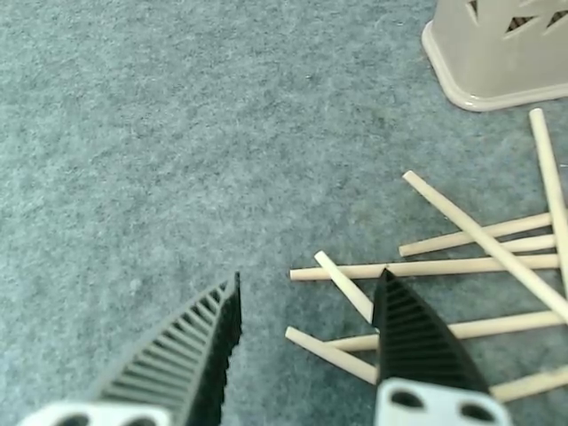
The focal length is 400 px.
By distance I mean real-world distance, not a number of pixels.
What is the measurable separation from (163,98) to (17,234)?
3.40 inches

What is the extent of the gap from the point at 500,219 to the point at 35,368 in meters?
0.186

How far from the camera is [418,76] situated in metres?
0.187

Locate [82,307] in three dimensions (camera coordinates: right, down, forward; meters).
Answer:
(-0.073, 0.039, 0.157)

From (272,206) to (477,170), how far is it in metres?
0.086

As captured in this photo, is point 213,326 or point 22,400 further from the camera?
point 22,400

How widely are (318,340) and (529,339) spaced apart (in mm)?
75

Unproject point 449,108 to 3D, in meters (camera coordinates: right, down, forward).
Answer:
(0.078, -0.043, 0.180)

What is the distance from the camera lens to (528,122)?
0.175 m

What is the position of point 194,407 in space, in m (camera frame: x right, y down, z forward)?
(-0.015, 0.039, 0.077)

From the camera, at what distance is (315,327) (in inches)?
5.90

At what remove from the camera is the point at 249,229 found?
0.165 m

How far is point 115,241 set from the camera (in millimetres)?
166

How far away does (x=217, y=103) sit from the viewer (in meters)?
0.189

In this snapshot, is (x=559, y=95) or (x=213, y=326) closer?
(x=213, y=326)

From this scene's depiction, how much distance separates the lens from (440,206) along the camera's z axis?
0.523ft

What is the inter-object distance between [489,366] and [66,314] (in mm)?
157

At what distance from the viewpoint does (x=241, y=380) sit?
145 mm

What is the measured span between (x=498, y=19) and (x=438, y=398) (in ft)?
0.447

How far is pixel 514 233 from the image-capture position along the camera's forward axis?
0.156 m
